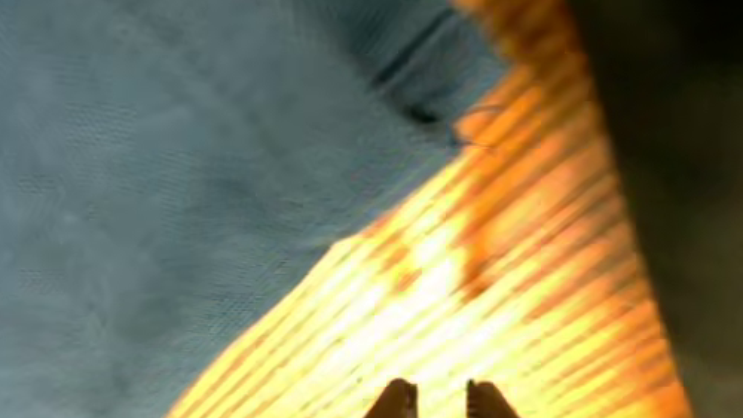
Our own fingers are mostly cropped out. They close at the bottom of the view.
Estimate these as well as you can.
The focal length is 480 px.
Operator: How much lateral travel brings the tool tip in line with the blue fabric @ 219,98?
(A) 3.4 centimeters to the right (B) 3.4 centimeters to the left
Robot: (B)
